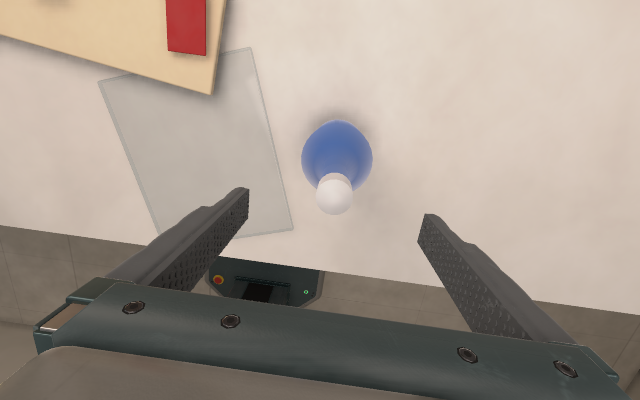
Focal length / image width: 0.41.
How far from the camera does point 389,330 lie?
0.237 feet

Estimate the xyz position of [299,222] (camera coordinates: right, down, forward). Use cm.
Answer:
(-4.7, 5.1, 63.3)

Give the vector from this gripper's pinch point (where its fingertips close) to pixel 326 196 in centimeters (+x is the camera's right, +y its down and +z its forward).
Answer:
(-0.6, -1.5, 2.2)

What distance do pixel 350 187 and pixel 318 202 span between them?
30mm

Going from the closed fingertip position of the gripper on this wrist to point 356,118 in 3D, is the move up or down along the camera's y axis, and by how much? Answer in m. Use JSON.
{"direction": "up", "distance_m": 0.174}

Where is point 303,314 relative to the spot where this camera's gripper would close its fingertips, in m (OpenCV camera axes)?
(-0.015, 0.019, -0.134)

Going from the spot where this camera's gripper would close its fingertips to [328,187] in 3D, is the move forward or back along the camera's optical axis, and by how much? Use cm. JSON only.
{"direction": "forward", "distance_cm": 2.2}

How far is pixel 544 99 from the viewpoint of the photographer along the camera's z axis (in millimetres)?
527

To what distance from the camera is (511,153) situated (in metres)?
0.562

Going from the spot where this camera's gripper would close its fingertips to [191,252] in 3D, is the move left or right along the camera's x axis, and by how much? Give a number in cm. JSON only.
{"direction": "left", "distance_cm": 6.7}

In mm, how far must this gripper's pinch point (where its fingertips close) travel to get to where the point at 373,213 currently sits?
424

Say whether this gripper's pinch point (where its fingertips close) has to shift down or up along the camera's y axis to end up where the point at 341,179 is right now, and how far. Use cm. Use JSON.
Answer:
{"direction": "up", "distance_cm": 2.9}

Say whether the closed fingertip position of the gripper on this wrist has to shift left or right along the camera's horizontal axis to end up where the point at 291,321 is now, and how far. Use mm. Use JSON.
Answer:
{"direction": "left", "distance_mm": 18}

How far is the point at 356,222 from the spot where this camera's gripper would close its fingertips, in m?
0.426

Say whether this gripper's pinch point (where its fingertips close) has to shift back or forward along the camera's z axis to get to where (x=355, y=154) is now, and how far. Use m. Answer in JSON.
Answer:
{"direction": "forward", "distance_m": 0.149}

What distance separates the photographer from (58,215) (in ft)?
2.160

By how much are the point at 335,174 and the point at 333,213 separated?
0.036m

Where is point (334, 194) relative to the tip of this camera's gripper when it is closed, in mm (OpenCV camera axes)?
(1, -16, 21)

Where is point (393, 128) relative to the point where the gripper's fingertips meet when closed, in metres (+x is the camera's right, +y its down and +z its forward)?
(0.137, -0.155, 0.350)

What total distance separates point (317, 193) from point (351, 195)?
2.9cm
